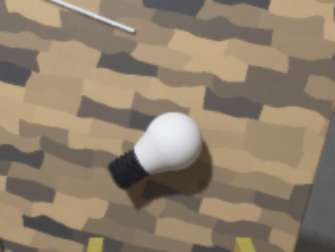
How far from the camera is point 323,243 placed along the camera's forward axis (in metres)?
1.125

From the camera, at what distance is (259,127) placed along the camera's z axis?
29.9cm

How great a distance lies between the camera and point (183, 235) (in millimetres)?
316

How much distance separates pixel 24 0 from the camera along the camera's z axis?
0.296 m

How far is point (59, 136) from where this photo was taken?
12.26 inches

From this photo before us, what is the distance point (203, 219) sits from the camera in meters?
0.313

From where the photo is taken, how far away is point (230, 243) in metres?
0.314
